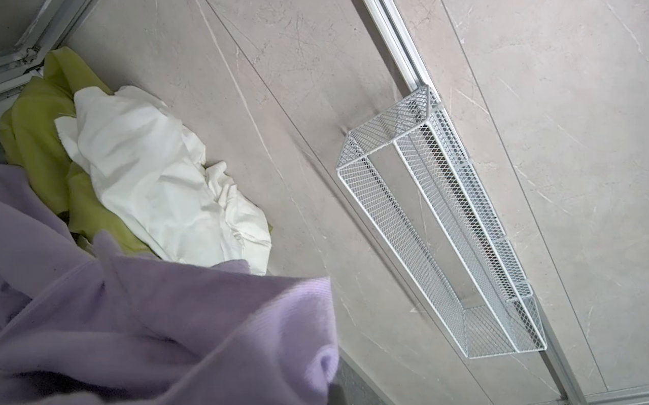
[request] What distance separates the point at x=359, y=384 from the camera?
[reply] 80.6 cm
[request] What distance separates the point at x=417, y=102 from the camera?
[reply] 43.0 cm
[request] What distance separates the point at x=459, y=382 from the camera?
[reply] 84.9 cm
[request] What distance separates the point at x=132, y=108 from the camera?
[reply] 35.6 cm
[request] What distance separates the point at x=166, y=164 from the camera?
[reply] 39.2 cm
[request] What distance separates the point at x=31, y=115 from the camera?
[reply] 36.6 cm
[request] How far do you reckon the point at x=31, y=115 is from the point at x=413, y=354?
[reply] 81.6 cm
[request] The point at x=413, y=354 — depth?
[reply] 81.2 cm
